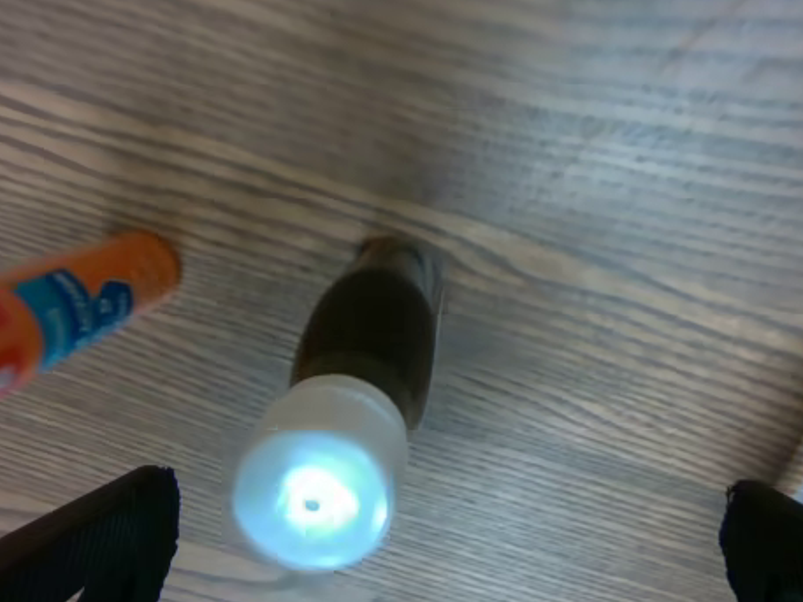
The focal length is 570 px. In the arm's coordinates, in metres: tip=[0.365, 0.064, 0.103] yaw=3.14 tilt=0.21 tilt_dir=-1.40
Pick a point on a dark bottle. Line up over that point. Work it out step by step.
Dark bottle: pixel (359, 402)
Where the gripper would land: (457, 315)
Gap right in the picture ≈ -0.016 m
Gap up in the picture ≈ 0.013 m (measured in the arm's xy plane; from this camera angle, the point appears below the landing spot)
Picture right, in the arm's axes = (cos(yaw), sin(yaw)) = (cos(3.14), sin(3.14)) = (-1.000, 0.002)
Picture up, in the arm's axes = (-sin(yaw), cos(yaw)) = (-0.002, -1.000)
Move = gap right · picture right + gap up · picture up = -0.016 · (-1.000, 0.002) + 0.013 · (-0.002, -1.000) = (0.016, -0.013) m
Goal = tip + move = (0.365, 0.064) + (0.016, -0.013) = (0.381, 0.051) m
Distance to move = √(0.016² + (-0.013)²) = 0.021 m
Lined up already (within 0.02 m)? 0.021 ≥ 0.02, so no
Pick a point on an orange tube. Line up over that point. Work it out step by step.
Orange tube: pixel (14, 323)
Where the gripper would land: (457, 315)
Gap right in the picture ≈ -0.100 m
Gap up in the picture ≈ 0.018 m
Picture right, in the arm's axes = (cos(yaw), sin(yaw)) = (cos(3.14), sin(3.14)) = (-1.000, 0.002)
Picture up, in the arm's axes = (-sin(yaw), cos(yaw)) = (-0.002, -1.000)
Move = gap right · picture right + gap up · picture up = -0.100 · (-1.000, 0.002) + 0.018 · (-0.002, -1.000) = (0.100, -0.018) m
Goal = tip + move = (0.365, 0.064) + (0.100, -0.018) = (0.465, 0.046) m
Distance to move = √(0.100² + (-0.018)²) = 0.102 m
Lined up already (within 0.02 m)? 0.102 ≥ 0.02, so no
